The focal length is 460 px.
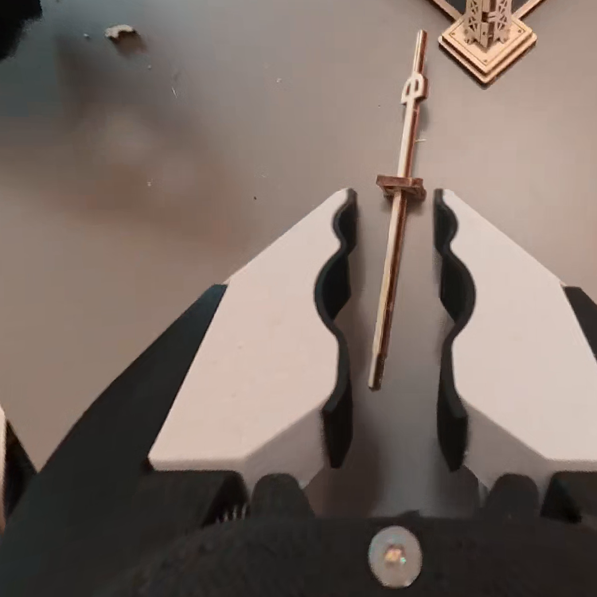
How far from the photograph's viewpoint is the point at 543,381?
6.9 cm

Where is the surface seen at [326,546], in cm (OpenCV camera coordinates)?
(0.4, 2.6, 5.5)

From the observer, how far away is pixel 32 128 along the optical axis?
205 millimetres

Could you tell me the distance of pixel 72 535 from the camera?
0.216 ft

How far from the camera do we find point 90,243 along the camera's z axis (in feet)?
0.622

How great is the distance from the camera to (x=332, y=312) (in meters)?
0.106

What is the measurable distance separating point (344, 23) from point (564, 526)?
0.569ft

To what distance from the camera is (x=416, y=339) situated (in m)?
0.145

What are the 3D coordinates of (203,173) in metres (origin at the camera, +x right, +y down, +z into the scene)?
(-0.033, -0.048, 0.177)

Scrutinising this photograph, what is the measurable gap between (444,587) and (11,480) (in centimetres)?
24.6

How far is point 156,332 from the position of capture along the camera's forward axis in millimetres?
176

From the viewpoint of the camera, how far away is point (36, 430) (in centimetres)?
18.7

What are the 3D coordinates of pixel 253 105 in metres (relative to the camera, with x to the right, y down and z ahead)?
(-0.016, -0.074, 0.173)

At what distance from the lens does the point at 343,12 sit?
0.540ft
